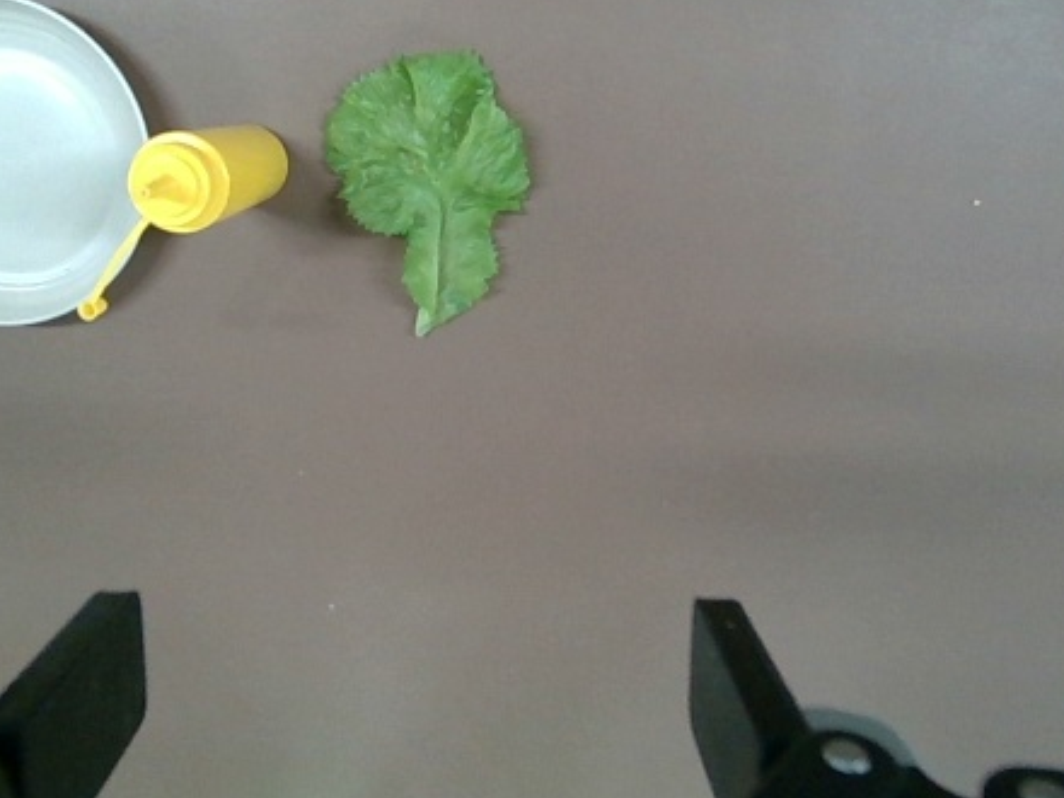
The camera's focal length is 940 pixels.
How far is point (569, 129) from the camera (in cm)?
56.5
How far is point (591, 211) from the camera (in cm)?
57.4
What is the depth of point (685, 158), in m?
0.57
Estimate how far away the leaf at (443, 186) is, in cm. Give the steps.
Real size ≈ 14.0 cm
Opposite edges: (379, 69), (492, 275)
Size in pixels = √((492 − 379)² + (275 − 69)²) = 235 px
Depth = focal length × real size ÷ size in pixels = 940 × 14.0 ÷ 235 = 56.0 cm
